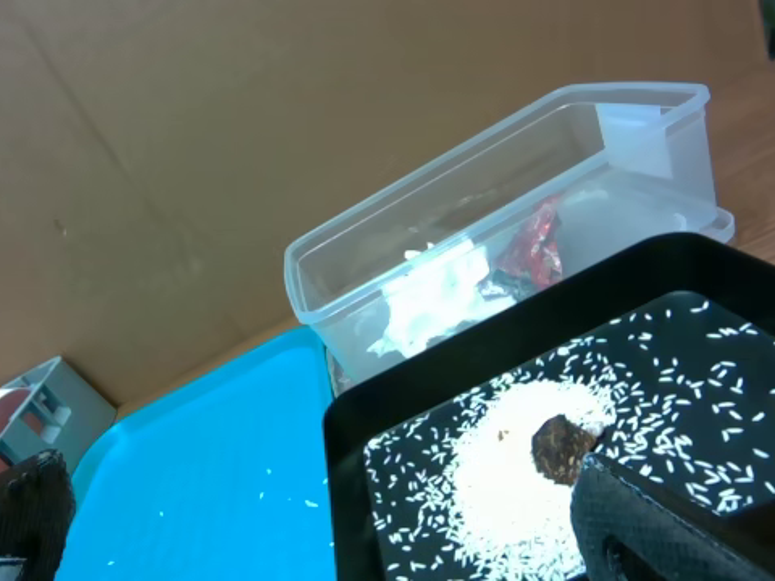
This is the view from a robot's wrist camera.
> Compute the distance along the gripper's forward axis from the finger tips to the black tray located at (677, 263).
about 248 millimetres
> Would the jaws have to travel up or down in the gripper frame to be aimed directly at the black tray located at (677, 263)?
down
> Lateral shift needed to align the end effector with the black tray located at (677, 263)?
right: 233 millimetres
